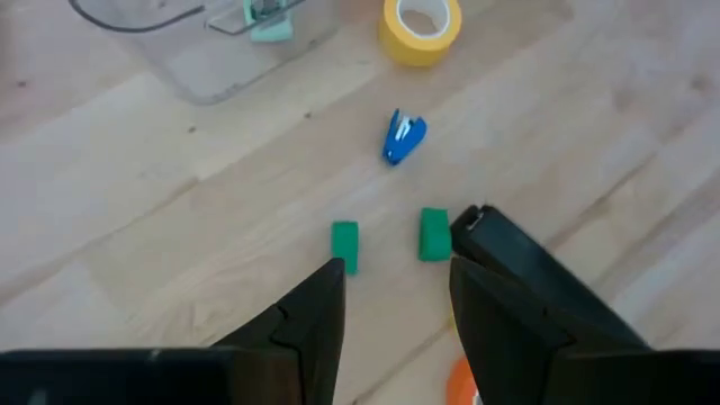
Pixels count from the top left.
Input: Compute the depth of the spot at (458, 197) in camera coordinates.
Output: ~286 millimetres
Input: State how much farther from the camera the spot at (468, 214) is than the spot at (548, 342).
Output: ~214 millimetres
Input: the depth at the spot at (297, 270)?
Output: ~262 millimetres
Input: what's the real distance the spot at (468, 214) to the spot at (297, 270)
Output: ~133 millimetres
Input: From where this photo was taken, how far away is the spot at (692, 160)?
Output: ~321 millimetres
